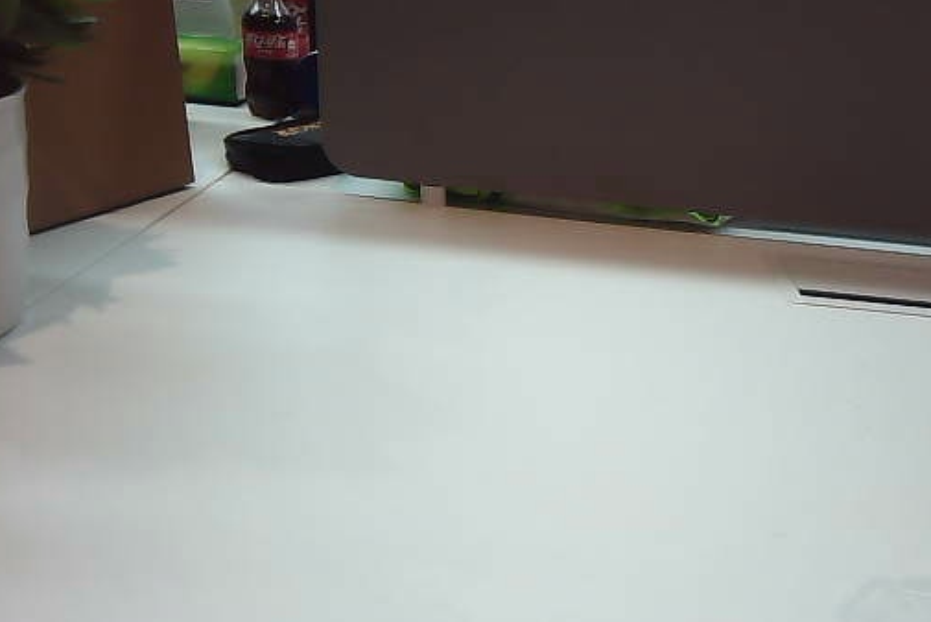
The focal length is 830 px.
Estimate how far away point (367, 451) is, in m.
0.42
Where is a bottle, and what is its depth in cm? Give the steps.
Location: (268, 24)
Endpoints: (245, 44), (300, 41)
Size in the image = √((300 - 245)² + (44 - 41)²) = 55 px
Real size ≈ 6.4 cm
Depth = focal length × real size / size in the image = 830 × 6.4 / 55 = 96.6 cm
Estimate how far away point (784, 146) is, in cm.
72.8
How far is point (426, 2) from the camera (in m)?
0.69
